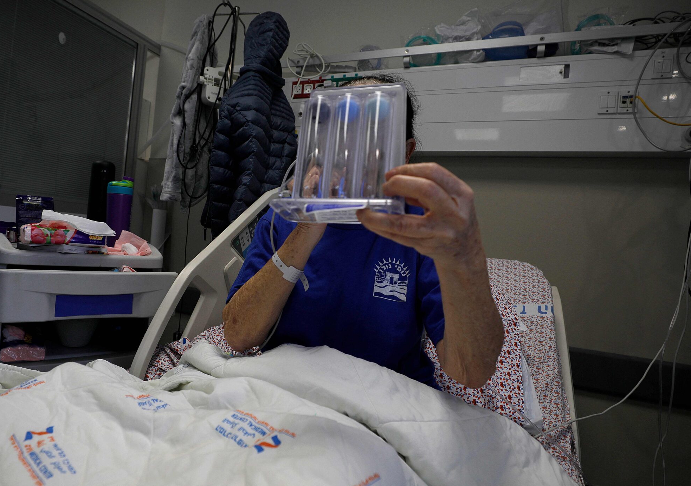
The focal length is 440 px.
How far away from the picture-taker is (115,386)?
2.19ft

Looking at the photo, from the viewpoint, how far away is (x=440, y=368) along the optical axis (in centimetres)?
109

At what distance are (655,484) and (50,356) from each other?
7.30 ft

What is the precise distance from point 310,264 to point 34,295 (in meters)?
0.80

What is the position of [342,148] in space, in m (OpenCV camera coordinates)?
(0.00, -0.13, 0.61)

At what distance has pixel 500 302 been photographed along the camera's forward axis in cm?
122

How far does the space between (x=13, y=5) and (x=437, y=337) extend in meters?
2.40

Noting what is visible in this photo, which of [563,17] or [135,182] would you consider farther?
[135,182]

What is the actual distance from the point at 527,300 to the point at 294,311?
90 centimetres

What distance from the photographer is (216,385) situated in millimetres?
703

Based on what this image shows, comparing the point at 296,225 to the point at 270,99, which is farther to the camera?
the point at 270,99

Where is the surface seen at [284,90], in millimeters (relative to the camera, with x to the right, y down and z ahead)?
(-334, -840, 2404)

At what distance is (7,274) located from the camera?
1157 mm

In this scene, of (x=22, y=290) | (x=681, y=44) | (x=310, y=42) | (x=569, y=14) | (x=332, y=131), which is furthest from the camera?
(x=310, y=42)

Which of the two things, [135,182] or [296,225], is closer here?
[296,225]

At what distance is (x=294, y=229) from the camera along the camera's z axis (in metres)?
0.90

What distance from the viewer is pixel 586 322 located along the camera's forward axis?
1.88 m

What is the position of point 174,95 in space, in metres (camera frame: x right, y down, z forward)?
(-1.10, -0.95, 2.82)

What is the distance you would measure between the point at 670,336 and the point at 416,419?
158 cm

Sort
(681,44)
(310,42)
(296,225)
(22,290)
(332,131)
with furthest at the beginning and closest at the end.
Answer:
(310,42)
(681,44)
(22,290)
(296,225)
(332,131)

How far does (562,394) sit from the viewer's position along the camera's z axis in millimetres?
1257

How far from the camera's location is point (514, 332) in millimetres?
1233

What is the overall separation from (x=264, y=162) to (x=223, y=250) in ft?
2.32
